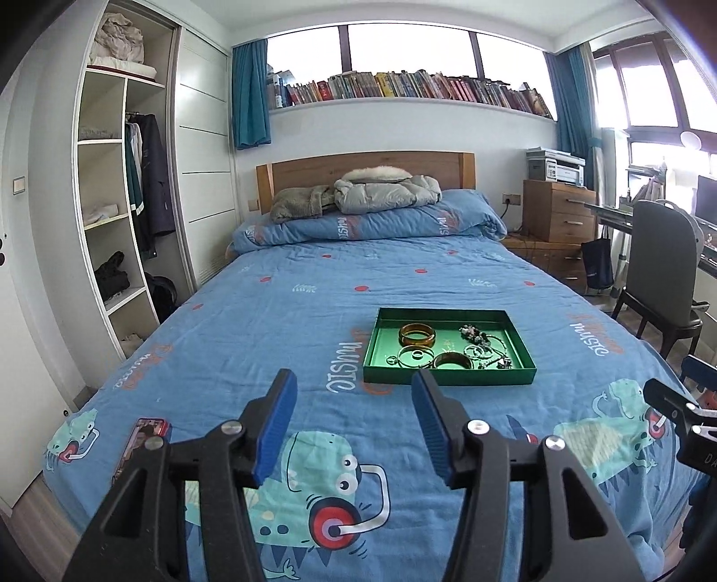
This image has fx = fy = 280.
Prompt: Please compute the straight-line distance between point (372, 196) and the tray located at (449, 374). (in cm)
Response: 118.1 cm

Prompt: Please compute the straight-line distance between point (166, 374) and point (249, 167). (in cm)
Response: 180.5 cm

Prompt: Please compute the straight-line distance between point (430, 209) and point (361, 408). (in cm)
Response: 129.5 cm

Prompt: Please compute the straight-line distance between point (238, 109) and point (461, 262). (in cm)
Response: 187.7 cm

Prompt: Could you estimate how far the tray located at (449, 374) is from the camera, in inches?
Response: 16.1 in

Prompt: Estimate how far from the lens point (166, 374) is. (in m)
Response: 0.492 m

